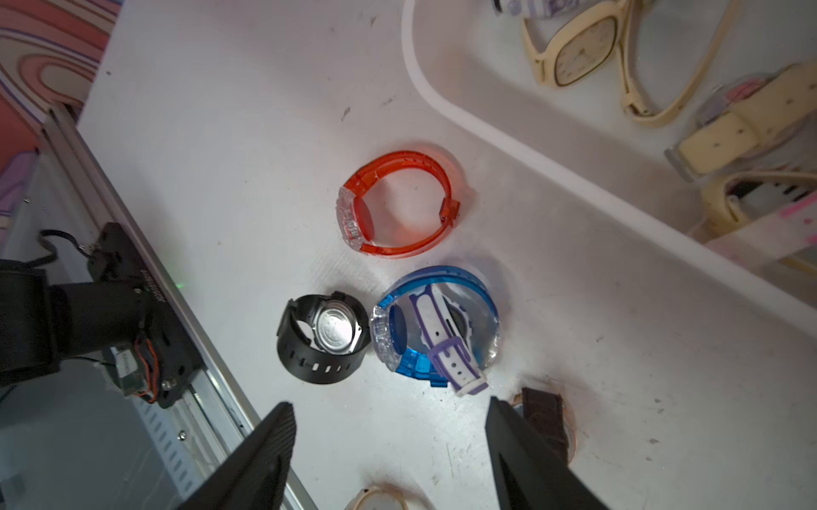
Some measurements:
does the tool need to go right to center on the orange watch near (353, 216)
Answer: No
Does the brown-strap watch near (543, 411) lie left or right of the jaws?
Answer: Right
Tell me whether the black watch near (325, 338) is left or right of the end effector.
Answer: Left
gap between jaw tips and the blue watch near (411, 361)?
Answer: 8.0 cm
Guess how far the black watch near (325, 338) is from the lens.
Answer: 19.6 cm
If the hand keeps moving straight where it points, how far until the fingertips are level with the brown-strap watch near (543, 411)?
Answer: 3.8 cm
Quick one: in the hand's frame, is the orange watch near (353, 216) up or down from the tool line, and how far?
Answer: Up 2.8 cm
